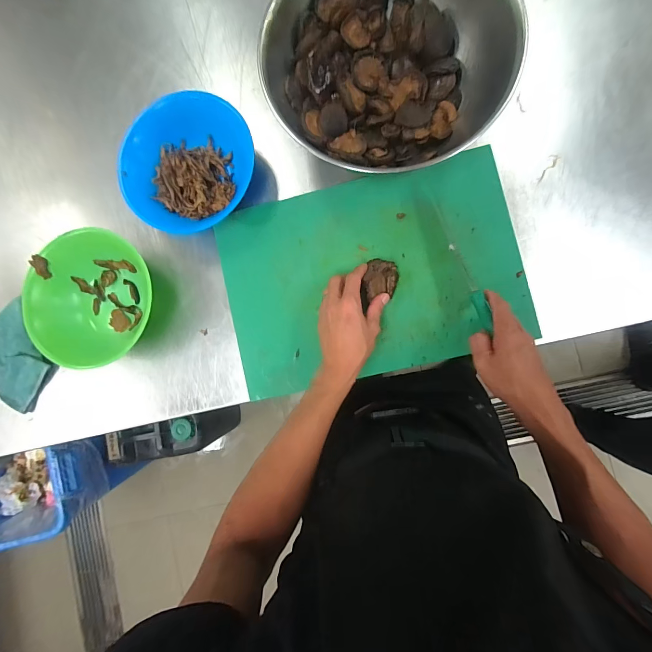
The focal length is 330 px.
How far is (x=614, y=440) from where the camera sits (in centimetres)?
102.6

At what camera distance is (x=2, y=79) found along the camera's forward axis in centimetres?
62.1

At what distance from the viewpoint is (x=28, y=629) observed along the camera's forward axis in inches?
56.01

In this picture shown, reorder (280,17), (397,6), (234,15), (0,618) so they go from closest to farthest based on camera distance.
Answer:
(280,17), (397,6), (234,15), (0,618)

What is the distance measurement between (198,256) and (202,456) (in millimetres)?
1124

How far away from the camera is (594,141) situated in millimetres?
509

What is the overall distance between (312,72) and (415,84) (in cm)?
15.4

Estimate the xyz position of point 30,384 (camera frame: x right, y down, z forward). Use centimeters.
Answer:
(-51.4, 10.2, 56.9)

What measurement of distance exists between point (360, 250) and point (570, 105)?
40.0 centimetres

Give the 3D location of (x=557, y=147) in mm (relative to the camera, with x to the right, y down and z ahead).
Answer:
(360, -277, 508)

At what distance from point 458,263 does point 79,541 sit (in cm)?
176.8

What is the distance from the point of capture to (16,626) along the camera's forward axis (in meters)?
1.389

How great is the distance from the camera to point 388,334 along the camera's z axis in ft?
1.676

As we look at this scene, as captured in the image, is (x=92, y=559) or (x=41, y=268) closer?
(x=41, y=268)

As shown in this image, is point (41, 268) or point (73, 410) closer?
point (41, 268)

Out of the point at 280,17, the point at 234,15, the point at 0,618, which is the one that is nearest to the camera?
the point at 280,17

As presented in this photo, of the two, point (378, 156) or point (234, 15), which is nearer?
point (378, 156)

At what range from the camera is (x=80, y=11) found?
611 millimetres

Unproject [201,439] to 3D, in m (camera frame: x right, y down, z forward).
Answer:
(-0.410, 0.372, 1.076)

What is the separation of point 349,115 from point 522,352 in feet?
1.309

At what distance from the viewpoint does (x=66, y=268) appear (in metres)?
0.546

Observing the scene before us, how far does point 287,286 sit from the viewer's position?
53.5 centimetres

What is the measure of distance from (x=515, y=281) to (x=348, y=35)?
1.433ft
